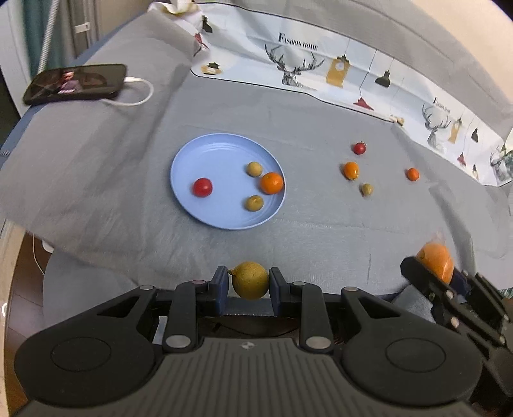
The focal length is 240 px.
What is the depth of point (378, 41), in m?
0.506
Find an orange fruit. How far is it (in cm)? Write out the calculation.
Location: (271, 183)
Endpoints: (259, 183), (283, 183)
Apparent size = 283 - 259 = 24 px
Actual size: about 4.0 cm
Distance = focal length * actual size / apparent size = 240 * 4.0 / 24 = 40.0 cm
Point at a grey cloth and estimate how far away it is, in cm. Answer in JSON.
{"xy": [84, 178], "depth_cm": 21.9}
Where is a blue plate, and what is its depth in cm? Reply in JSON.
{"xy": [216, 157], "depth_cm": 41.8}
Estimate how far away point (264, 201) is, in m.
0.401
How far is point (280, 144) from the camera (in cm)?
48.5
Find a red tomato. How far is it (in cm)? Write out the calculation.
Location: (202, 189)
Endpoints: (192, 187), (212, 187)
Apparent size = 212 - 192 = 20 px
Actual size: about 3.1 cm
Distance = focal length * actual size / apparent size = 240 * 3.1 / 20 = 37.2 cm
